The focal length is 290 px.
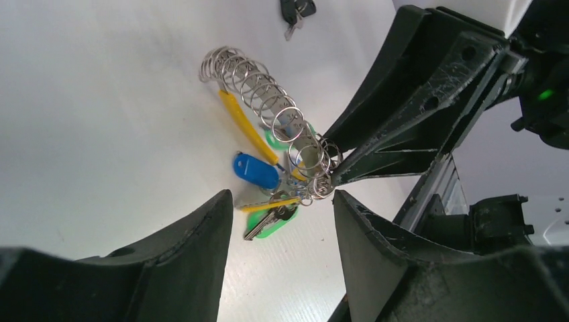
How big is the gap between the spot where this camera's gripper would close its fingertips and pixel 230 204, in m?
0.027

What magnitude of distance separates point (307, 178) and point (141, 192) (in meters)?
0.107

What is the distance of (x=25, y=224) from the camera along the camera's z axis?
0.463ft

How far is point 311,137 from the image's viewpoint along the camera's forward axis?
0.188m

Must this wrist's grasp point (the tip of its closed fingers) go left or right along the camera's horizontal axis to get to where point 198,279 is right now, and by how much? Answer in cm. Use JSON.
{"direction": "left", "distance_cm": 2.6}

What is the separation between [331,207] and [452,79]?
194mm

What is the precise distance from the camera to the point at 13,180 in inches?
5.56

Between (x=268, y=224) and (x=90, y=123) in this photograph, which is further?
(x=268, y=224)

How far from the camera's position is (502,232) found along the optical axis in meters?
0.401

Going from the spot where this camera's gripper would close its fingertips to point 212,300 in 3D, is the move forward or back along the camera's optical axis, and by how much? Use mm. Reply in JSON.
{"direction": "back", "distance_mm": 42}

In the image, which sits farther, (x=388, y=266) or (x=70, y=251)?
(x=70, y=251)

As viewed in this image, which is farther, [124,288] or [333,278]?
[333,278]

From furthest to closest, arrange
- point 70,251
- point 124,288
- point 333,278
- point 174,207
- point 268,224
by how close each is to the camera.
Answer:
point 333,278
point 268,224
point 174,207
point 70,251
point 124,288

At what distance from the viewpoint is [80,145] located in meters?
0.164

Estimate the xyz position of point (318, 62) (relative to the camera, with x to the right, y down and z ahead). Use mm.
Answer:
(40, -128, 365)

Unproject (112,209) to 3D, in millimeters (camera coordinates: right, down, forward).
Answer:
(-103, 27, 170)

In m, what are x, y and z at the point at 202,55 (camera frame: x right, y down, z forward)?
(-0.070, -0.089, 0.238)

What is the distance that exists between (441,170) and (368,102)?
1.772 ft

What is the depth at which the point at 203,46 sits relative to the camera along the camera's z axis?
0.790ft

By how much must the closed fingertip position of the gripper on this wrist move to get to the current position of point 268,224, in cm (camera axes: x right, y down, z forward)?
(-1.3, 3.5, 9.7)

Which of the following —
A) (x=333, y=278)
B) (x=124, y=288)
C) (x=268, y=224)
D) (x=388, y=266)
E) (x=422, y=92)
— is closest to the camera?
(x=124, y=288)

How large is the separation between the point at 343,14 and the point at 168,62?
1.070 feet

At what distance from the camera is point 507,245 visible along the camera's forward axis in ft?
1.309

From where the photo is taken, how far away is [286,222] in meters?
0.262

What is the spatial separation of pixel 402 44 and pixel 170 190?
18.2 centimetres

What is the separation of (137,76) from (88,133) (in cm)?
5.2

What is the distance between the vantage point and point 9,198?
13.9cm
